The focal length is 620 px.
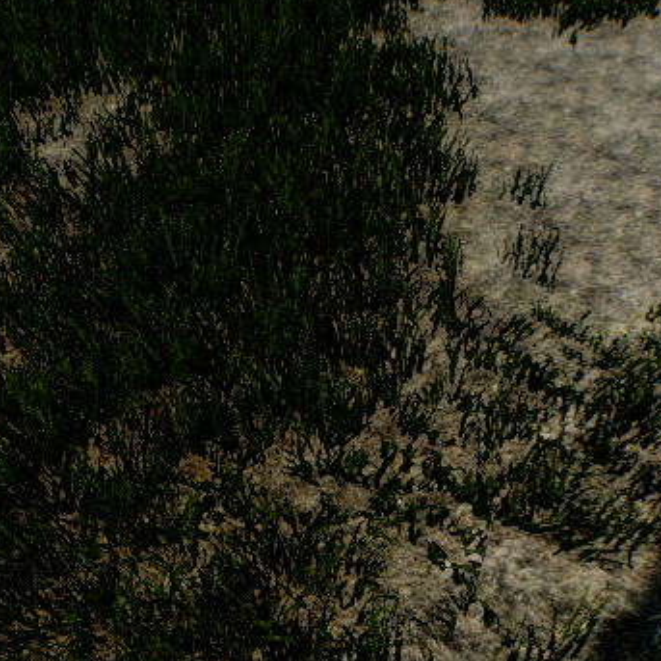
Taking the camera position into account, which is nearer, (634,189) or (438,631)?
(438,631)

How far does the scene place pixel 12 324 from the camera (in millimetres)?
4078

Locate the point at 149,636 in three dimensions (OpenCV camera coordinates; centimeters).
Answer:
(-84, 144, 265)

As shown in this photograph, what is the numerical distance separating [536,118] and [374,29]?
2151mm

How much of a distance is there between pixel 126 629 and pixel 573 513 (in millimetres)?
2282

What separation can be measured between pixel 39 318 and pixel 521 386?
10.1 ft

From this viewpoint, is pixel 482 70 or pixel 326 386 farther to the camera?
pixel 482 70

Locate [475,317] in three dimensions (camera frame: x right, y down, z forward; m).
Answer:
(0.91, -0.06, 4.36)

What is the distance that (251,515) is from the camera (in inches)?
131

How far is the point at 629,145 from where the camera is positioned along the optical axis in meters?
5.64

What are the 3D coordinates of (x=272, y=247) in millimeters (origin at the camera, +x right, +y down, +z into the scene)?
(-448, -574, 4504)

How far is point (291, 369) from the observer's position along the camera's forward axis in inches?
154

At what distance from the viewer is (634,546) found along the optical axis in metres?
3.26

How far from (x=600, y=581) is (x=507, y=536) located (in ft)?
1.47

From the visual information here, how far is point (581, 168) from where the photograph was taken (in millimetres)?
5438

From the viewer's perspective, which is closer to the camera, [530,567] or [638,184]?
[530,567]

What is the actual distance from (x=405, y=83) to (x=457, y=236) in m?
1.91

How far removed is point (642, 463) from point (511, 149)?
9.76 ft

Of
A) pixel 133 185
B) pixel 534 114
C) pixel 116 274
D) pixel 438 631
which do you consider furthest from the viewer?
pixel 534 114

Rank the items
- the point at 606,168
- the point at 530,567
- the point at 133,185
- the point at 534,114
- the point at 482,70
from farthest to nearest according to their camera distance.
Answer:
1. the point at 482,70
2. the point at 534,114
3. the point at 606,168
4. the point at 133,185
5. the point at 530,567

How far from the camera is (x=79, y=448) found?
3.47 meters

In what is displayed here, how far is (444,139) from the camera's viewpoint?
5.74 metres

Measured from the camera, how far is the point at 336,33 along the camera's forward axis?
6.84 metres
